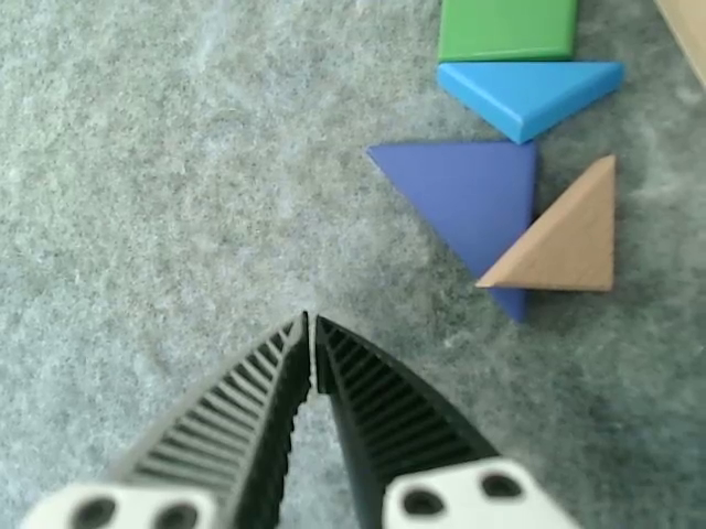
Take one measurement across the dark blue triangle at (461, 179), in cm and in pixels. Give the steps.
Real size ≈ 2.7 cm
Edge pixels: (422, 215), (505, 141)
Size in pixels = √((505 − 422)² + (215 − 141)²) = 111 px
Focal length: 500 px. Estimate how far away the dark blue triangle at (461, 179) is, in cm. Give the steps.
Distance = focal length × real size / size in pixels = 500 × 2.7 / 111 = 12.2 cm
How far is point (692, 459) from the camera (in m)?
0.116
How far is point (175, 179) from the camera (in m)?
0.154
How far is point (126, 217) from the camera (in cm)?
15.8
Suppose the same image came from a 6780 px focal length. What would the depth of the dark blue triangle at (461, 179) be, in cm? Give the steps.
Distance = focal length × real size / size in pixels = 6780 × 2.7 / 111 = 164.9 cm
